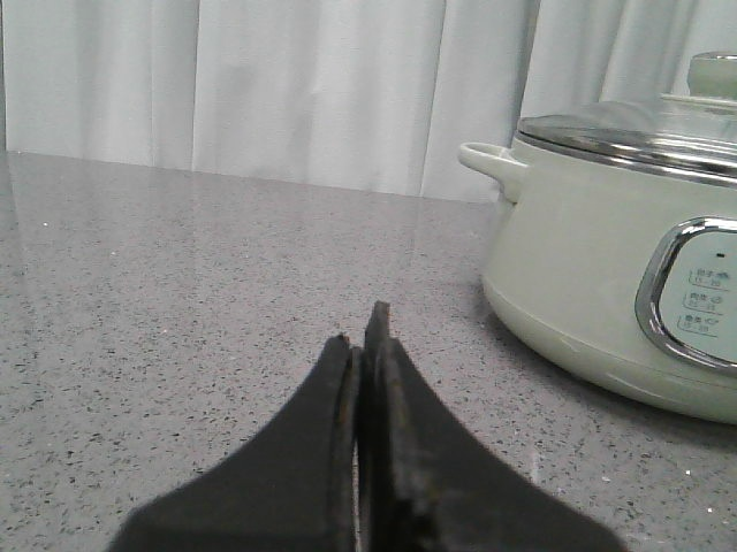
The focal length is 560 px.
Query: depth check: point (248, 372) beyond point (709, 232)? Return a boolean.
Result: true
Query: Checking: how far is point (696, 468) from my camera right now? (Unit: cm) Tell me briefly.
Result: The depth of point (696, 468) is 26.8 cm.
Query: What depth does the camera see point (519, 273) at? (Unit: cm) Tell me briefly.
Result: In this image, the depth of point (519, 273) is roughly 34.6 cm.
Query: How far away does point (418, 485) sit from the point where this was shot? (Unit: cm) Tell me briefly.
Result: The estimated depth of point (418, 485) from the camera is 6.6 cm.
Query: I want to know how far point (364, 115) is from the camera. (Unit: cm) Tell me briefly.
Result: The camera sees point (364, 115) at a depth of 77.1 cm.
